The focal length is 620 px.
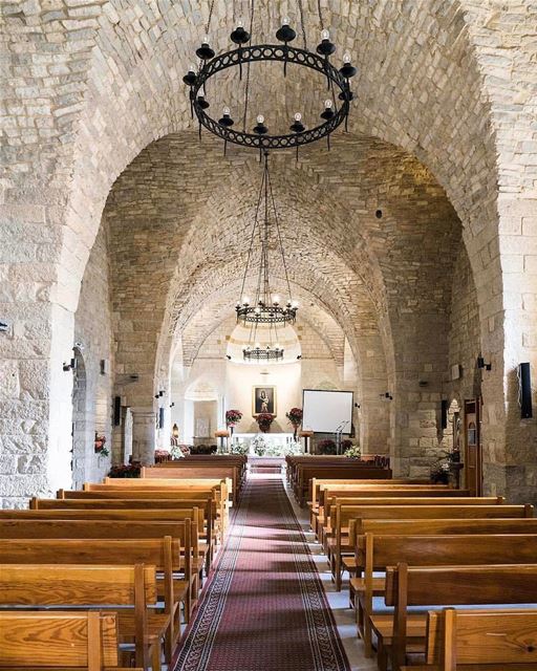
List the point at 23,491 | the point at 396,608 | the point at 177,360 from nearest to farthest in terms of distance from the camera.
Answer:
the point at 396,608 → the point at 23,491 → the point at 177,360

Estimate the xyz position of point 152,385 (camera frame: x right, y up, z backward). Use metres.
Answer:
(-2.54, -1.09, -13.62)

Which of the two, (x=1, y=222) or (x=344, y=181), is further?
(x=344, y=181)

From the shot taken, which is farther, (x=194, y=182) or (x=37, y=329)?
(x=194, y=182)

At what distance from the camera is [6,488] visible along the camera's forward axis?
6449 mm

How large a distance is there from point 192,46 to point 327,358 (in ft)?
63.0

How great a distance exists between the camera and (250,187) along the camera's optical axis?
42.3 ft

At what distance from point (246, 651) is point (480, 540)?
1617 millimetres

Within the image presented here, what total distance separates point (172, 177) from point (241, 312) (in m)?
4.64

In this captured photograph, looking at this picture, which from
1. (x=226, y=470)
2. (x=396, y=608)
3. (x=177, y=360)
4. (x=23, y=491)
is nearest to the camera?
(x=396, y=608)

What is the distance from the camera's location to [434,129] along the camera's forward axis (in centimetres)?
777

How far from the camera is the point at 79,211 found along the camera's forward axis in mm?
6977

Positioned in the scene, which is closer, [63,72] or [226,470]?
[63,72]

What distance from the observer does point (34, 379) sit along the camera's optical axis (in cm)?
657

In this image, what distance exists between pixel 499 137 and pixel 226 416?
63.7 feet

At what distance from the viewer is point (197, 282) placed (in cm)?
1748

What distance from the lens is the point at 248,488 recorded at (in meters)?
15.0

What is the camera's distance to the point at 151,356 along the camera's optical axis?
13617 mm

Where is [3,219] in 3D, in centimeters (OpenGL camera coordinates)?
(-284, 124, -668)

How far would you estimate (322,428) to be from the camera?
23.4m

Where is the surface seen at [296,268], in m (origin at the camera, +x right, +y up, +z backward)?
(0.86, 2.05, -19.19)

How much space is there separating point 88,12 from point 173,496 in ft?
16.5

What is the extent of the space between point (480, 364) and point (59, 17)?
19.6 feet
